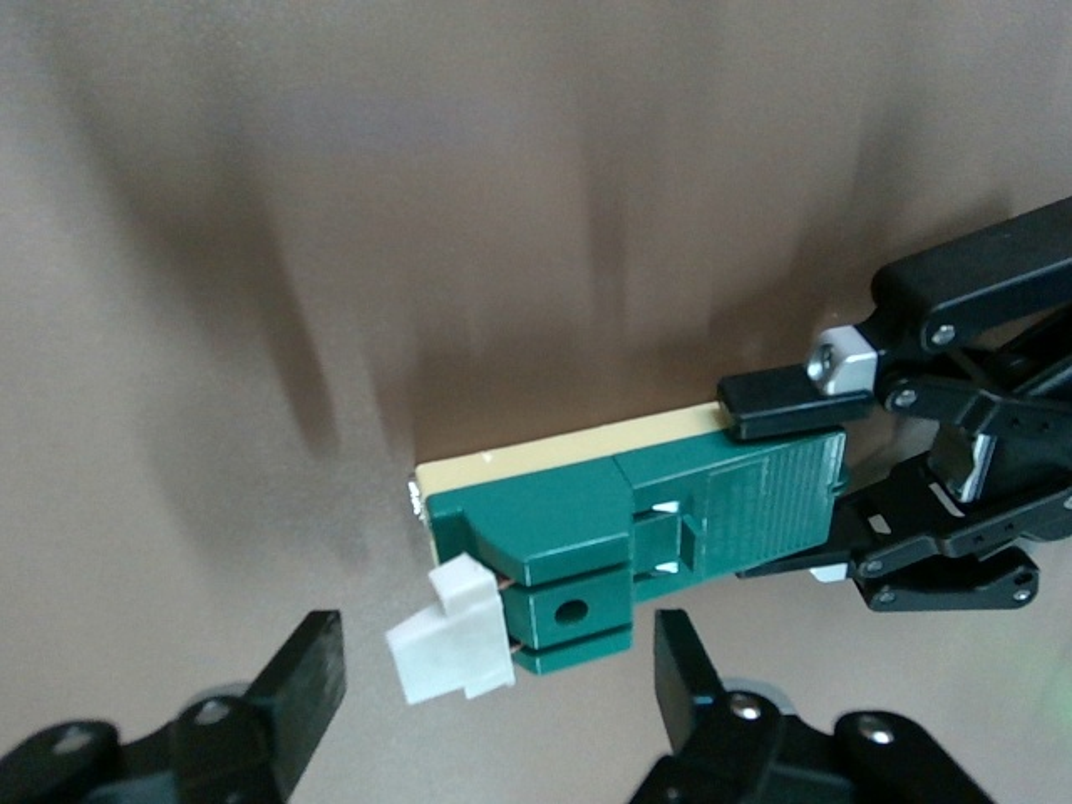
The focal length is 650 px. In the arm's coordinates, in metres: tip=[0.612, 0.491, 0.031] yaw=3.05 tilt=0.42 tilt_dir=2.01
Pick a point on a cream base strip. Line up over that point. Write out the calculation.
Cream base strip: at (553, 449)
Where the gripper would land: (497, 640)
Gap right in the image ≈ 0.024 m
Gap up in the image ≈ 0.032 m
Image right, in the arm's axes = (cos(yaw), sin(yaw)) = (cos(3.05), sin(3.05)) = (-0.996, 0.091)
Image up, in the arm's axes = (-sin(yaw), cos(yaw)) = (-0.091, -0.996)
Move = gap right × image right + gap up × image up = 0.024 × (-0.996, 0.091) + 0.032 × (-0.091, -0.996) = (-0.027, -0.030) m
Goal = tip + move = (0.612, 0.491) + (-0.027, -0.030) = (0.585, 0.461) m
Length of the move = √((-0.027)² + (-0.030)²) = 0.040 m
Lined up to begin with (within 0.02 m)? 0.040 ≥ 0.02, so no
